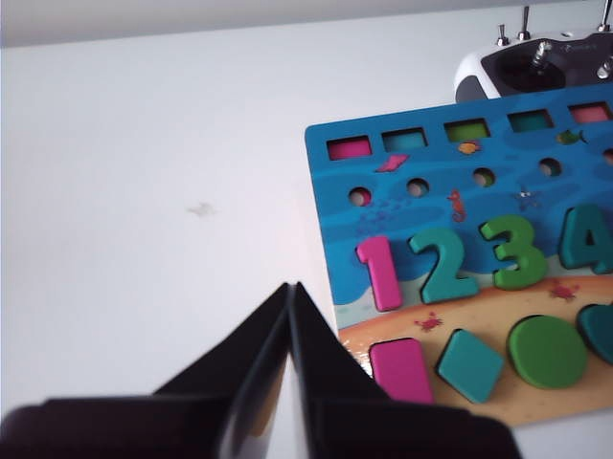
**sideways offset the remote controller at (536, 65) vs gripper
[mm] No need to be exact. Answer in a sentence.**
The arm's lateral step to align the jaws with the remote controller at (536, 65) is 155 millimetres to the right.

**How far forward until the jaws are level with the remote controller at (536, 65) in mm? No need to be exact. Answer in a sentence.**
For the fingertips to be even with the remote controller at (536, 65), the arm must advance 225 millimetres.

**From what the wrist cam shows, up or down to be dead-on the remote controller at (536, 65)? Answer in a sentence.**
Seen from the hand camera, aiming at the remote controller at (536, 65) calls for a shift up.

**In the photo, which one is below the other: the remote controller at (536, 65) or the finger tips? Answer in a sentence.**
The finger tips appear below the remote controller at (536, 65) in the photo.

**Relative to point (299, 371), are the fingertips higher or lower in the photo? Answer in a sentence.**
In the photo, the fingertips appear higher than point (299, 371).

